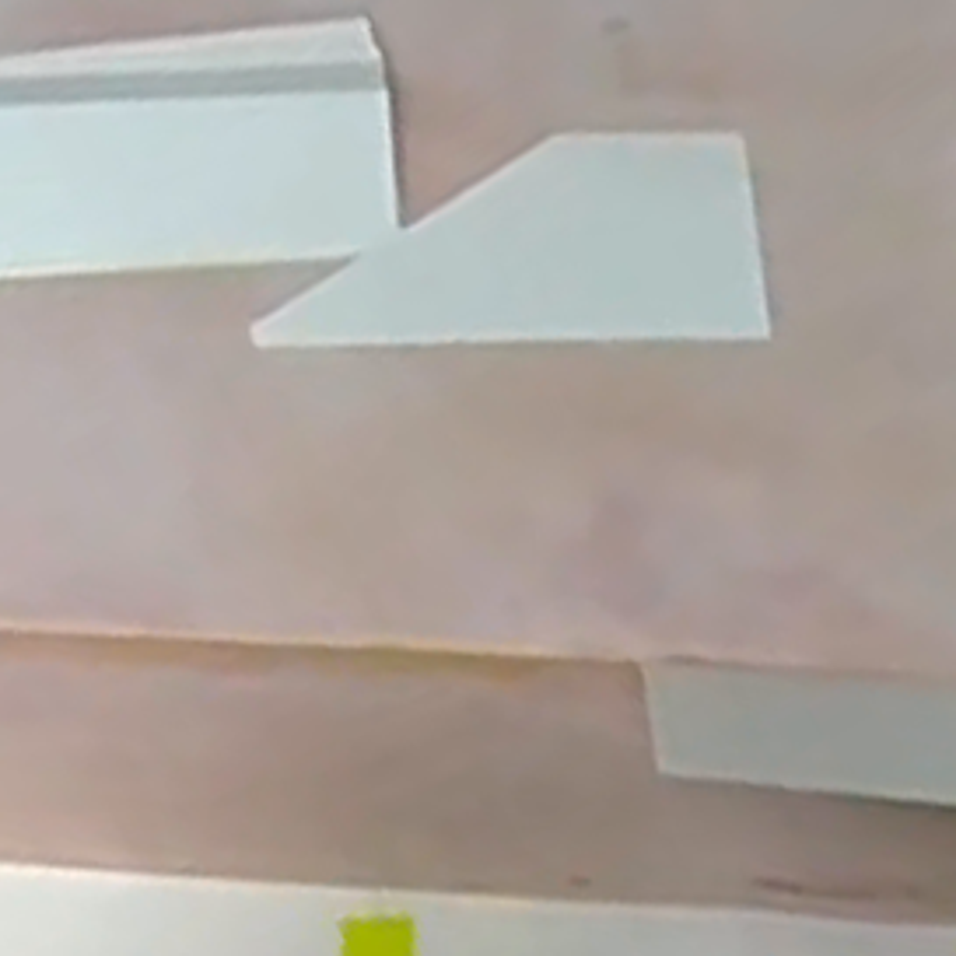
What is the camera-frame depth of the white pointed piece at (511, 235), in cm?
52.0
